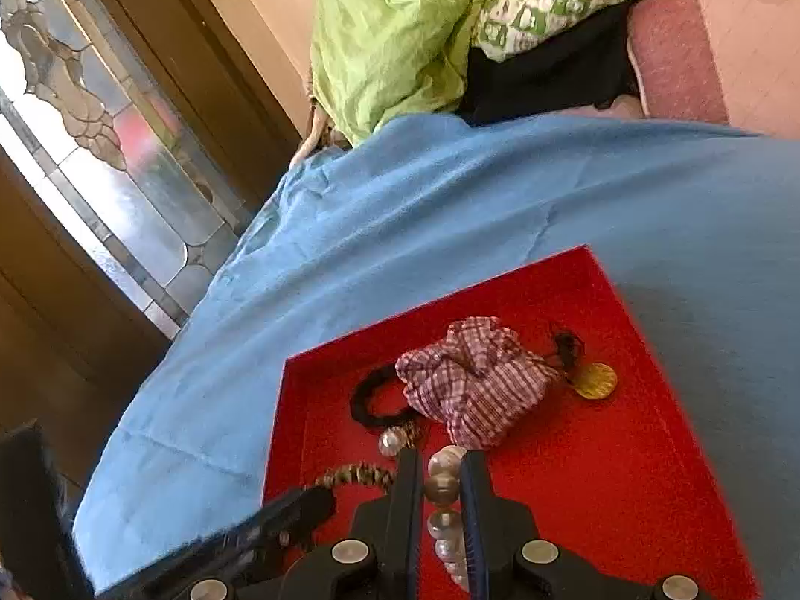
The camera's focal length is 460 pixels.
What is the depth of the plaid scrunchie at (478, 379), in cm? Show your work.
True span ≈ 7.0 cm
Edges: (433, 418), (513, 331)
Span in pixels = √((513 − 433)² + (418 − 331)²) = 118 px
Distance = focal length × true span / span in pixels = 460 × 7.0 / 118 = 27.3 cm
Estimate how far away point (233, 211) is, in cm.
97.1
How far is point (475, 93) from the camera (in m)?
0.552
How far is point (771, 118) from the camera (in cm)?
34.4
